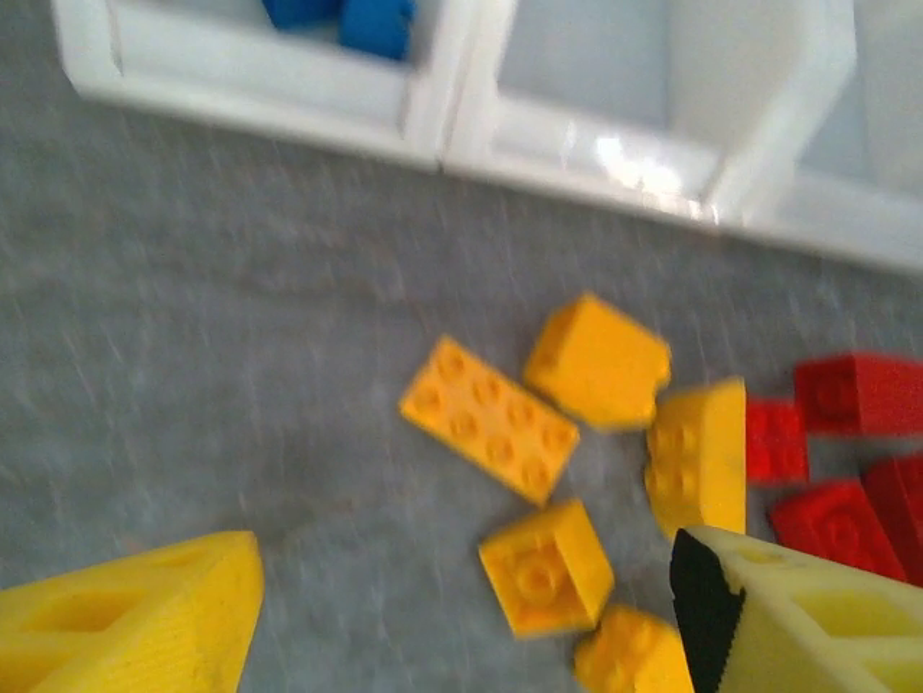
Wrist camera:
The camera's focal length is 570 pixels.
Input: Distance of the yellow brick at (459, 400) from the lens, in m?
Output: 0.207 meters
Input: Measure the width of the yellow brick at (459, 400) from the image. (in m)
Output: 0.032 meters
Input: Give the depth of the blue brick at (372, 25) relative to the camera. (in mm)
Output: 203 millimeters
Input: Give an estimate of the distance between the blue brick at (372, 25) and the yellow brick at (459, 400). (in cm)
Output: 13.9 centimeters
